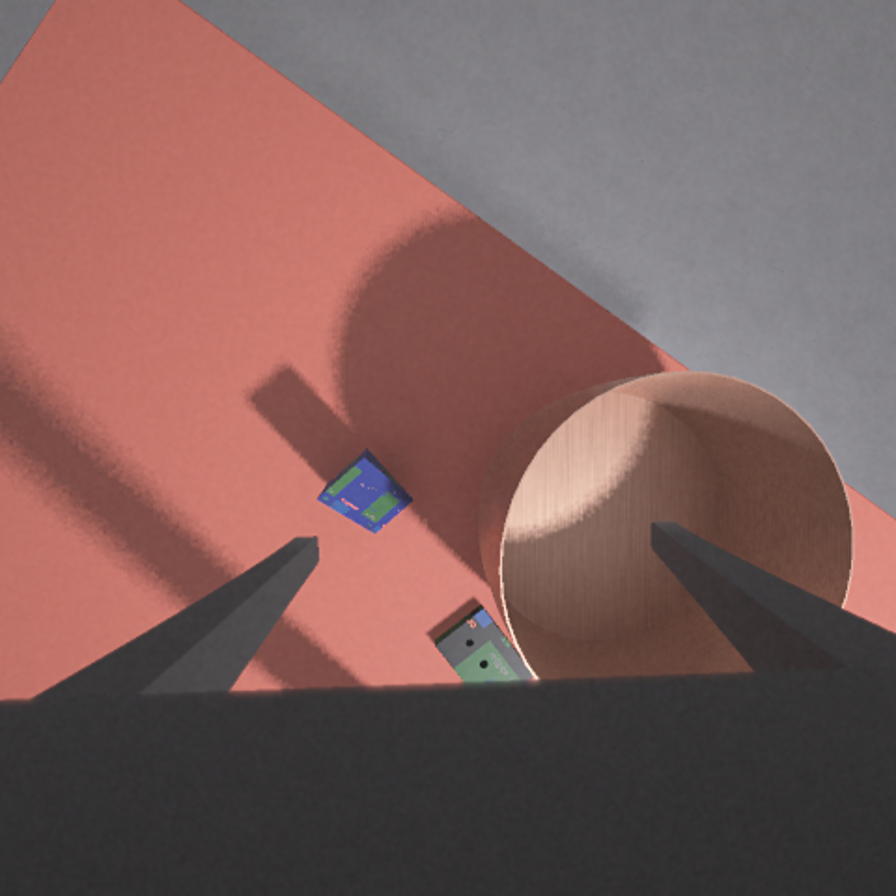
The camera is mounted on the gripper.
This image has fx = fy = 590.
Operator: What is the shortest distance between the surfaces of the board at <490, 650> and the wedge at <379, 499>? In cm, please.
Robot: around 10.5 cm
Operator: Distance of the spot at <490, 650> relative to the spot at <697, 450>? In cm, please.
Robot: around 25.1 cm
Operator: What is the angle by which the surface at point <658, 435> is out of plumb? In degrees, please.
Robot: around 90 deg
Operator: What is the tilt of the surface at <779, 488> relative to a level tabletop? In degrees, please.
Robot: around 87 deg
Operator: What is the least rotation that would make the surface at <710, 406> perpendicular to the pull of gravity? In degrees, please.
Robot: around 86 deg
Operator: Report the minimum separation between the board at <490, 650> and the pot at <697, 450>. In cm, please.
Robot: around 1.8 cm
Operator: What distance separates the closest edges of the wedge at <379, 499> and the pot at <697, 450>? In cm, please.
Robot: around 5.5 cm
